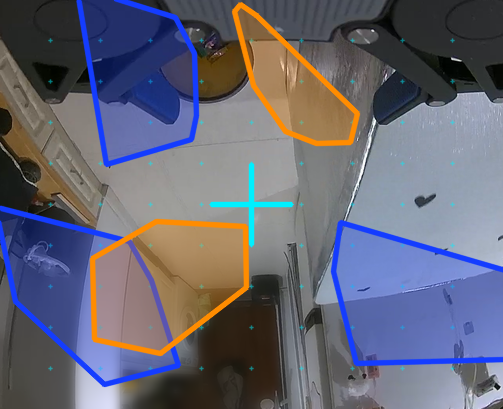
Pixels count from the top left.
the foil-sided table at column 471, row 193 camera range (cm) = 27.5
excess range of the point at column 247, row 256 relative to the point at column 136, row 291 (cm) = 46.1
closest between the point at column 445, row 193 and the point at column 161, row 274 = point at column 445, row 193
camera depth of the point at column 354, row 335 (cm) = 104.8
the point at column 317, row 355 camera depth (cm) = 106.5
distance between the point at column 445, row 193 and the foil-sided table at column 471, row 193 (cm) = 4.6
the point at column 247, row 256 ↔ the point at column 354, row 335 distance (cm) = 129.4
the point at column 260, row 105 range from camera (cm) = 107.6
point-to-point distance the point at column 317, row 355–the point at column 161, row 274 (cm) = 157.2
